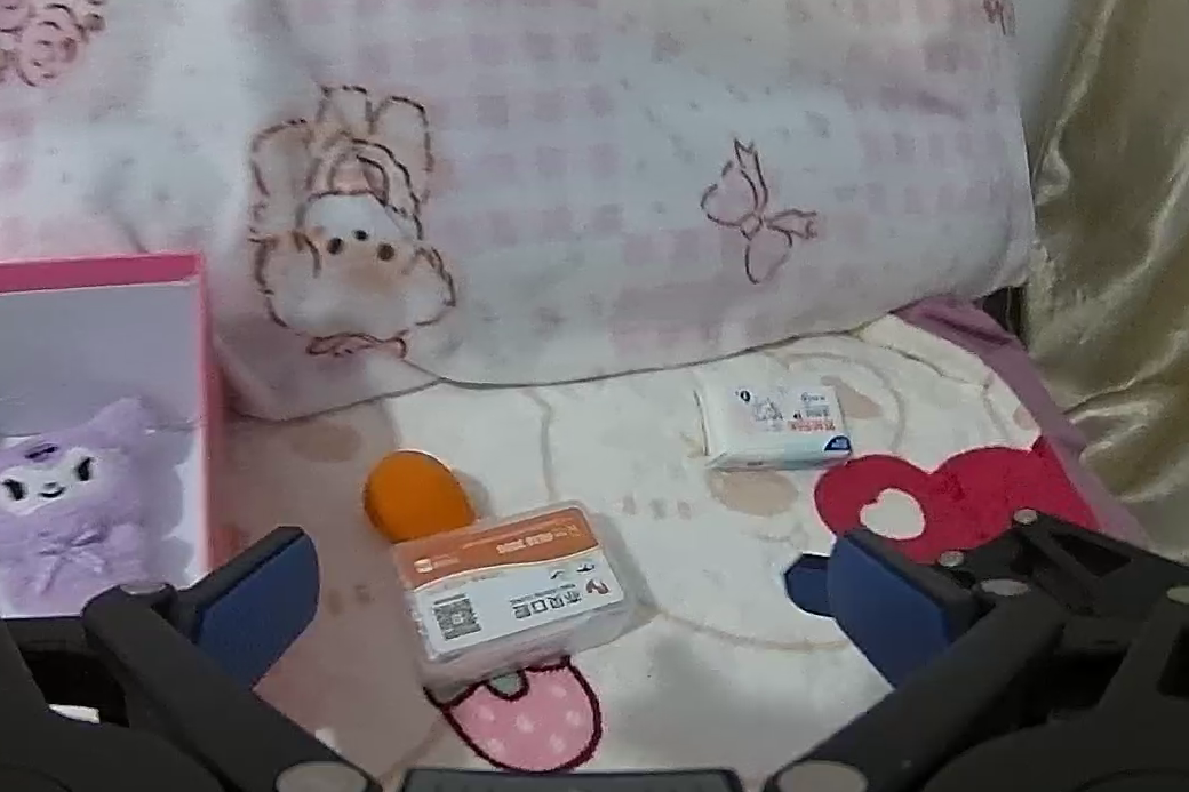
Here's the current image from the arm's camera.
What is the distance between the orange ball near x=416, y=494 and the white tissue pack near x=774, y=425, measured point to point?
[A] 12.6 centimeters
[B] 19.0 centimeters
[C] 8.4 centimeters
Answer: B
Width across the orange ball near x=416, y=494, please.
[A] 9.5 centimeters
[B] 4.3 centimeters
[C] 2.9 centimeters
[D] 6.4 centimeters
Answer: B
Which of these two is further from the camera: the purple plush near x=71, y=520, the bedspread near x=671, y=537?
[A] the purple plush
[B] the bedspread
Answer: B
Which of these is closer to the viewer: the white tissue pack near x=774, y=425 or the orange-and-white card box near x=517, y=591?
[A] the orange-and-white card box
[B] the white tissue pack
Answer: A
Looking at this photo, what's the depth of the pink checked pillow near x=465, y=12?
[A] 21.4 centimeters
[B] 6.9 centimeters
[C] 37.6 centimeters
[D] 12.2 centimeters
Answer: C
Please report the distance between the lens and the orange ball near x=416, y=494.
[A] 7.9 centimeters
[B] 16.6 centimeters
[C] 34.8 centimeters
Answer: C
